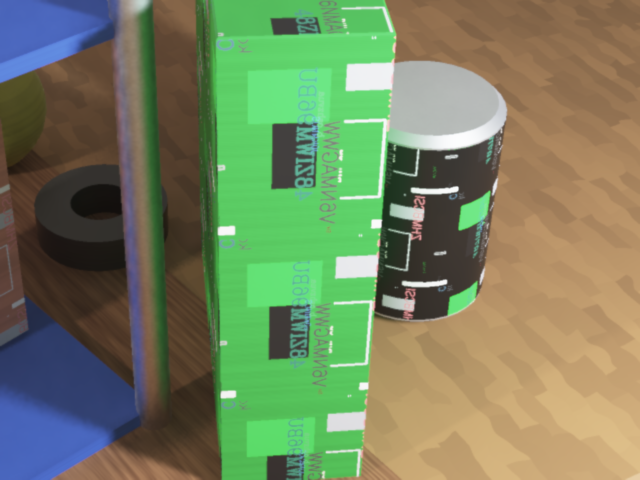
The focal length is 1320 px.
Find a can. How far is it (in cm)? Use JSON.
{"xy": [437, 190], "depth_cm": 60.1}
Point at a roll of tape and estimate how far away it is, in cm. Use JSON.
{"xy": [79, 232], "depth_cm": 67.1}
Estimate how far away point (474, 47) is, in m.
0.875
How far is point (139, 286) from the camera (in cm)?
54.0
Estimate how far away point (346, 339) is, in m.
0.522
